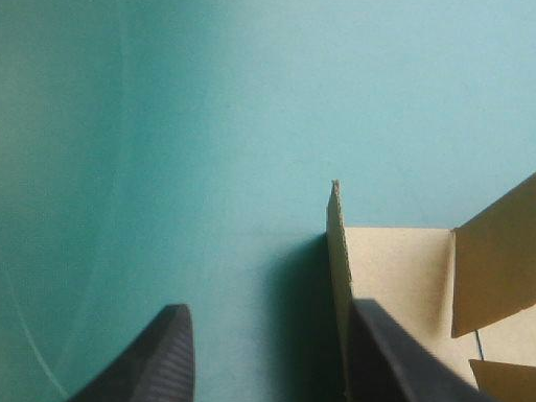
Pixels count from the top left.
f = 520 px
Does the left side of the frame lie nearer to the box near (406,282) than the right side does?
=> No.
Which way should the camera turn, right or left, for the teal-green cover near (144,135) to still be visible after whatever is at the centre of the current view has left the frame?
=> Left.
